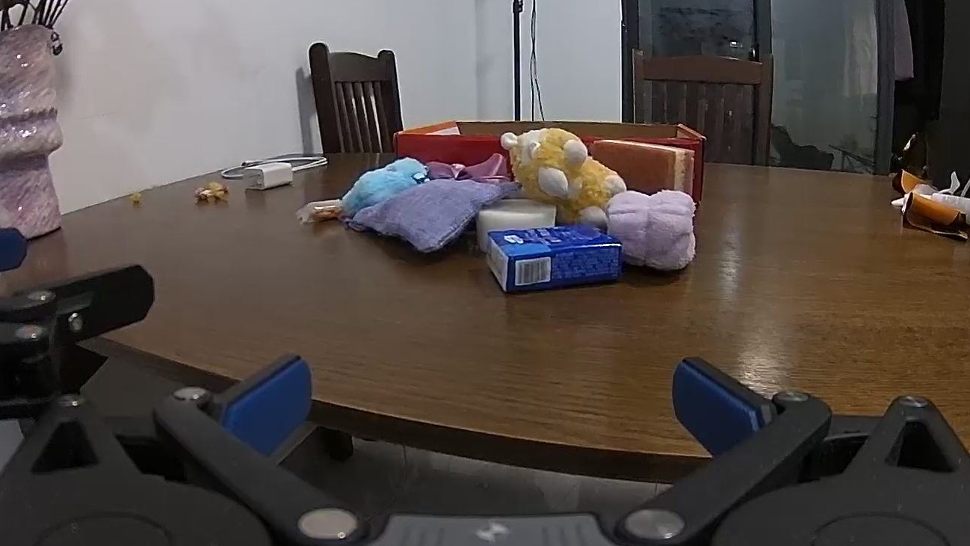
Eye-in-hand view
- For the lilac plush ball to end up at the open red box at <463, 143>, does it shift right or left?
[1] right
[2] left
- [2] left
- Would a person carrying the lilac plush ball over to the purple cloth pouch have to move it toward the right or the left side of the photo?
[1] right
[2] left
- [2] left
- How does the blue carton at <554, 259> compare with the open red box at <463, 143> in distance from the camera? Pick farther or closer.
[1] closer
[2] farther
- [1] closer
